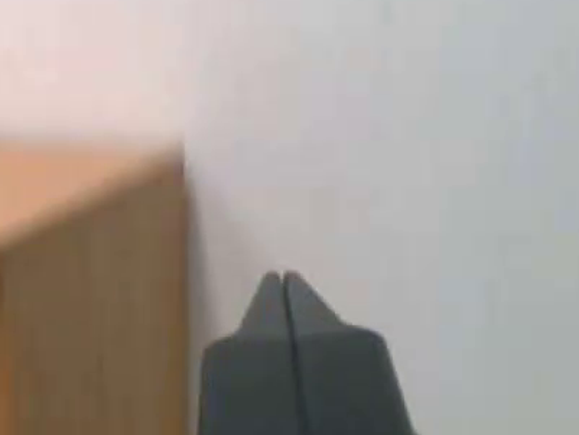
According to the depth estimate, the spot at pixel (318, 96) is 24.4 inches from the camera.
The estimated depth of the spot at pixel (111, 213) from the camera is 18.0 inches.
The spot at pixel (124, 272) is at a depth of 19.0 inches.
